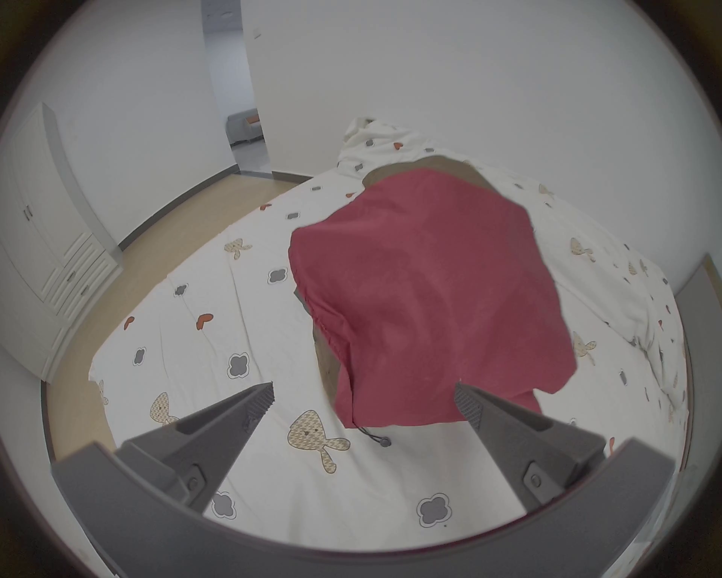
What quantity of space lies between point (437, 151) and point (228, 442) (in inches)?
33.01

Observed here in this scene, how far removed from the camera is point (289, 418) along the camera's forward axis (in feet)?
0.734

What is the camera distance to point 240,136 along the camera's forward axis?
2978 millimetres

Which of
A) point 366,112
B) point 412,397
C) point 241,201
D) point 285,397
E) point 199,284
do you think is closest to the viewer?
point 412,397

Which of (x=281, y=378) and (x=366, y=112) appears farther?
(x=366, y=112)

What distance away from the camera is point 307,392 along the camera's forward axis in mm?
247

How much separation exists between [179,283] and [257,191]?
1.546 metres

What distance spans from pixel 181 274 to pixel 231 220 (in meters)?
1.126

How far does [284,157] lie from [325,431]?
71.19 inches

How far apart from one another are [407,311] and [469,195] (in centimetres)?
13.4

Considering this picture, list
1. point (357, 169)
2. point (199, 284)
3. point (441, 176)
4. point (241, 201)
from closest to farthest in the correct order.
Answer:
point (441, 176) → point (199, 284) → point (357, 169) → point (241, 201)

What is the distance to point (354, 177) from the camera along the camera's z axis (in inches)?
25.98

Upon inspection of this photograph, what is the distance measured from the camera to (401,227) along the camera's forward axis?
0.522 ft

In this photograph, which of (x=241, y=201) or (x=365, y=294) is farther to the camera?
(x=241, y=201)

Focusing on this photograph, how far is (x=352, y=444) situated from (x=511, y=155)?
1.040 meters

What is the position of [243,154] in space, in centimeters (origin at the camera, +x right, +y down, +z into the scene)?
(-199.4, -231.3, 260.7)

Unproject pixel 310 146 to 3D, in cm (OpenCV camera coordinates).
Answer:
(-35.4, -100.5, 115.3)

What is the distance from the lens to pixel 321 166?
1.230 meters

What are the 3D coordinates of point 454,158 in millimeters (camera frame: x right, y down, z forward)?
(333, -466, 569)

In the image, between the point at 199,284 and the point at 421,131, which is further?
the point at 421,131

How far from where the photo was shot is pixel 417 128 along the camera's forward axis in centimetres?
71.7

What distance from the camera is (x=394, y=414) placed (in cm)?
12.9

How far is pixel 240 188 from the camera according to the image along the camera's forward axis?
1.648m
